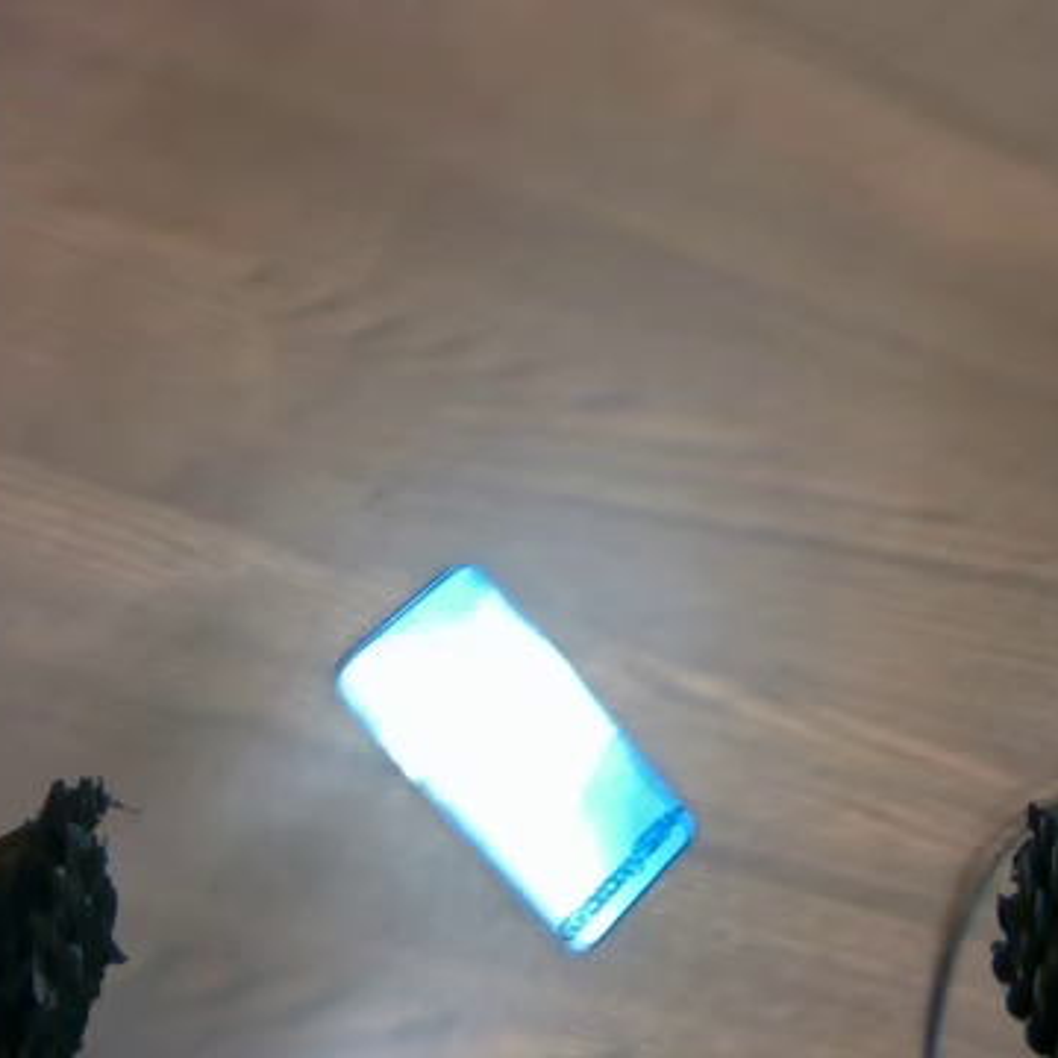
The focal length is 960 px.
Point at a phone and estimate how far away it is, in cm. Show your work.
Location: (495, 730)
Edge pixels: (393, 617), (644, 889)
Apparent size = √((644 - 393)² + (889 - 617)²) = 370 px
Physical size ≈ 15.7 cm
Distance = focal length × physical size / apparent size = 960 × 15.7 / 370 = 40.7 cm
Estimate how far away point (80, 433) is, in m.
0.39
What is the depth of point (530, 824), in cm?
39.9
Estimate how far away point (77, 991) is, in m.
0.09
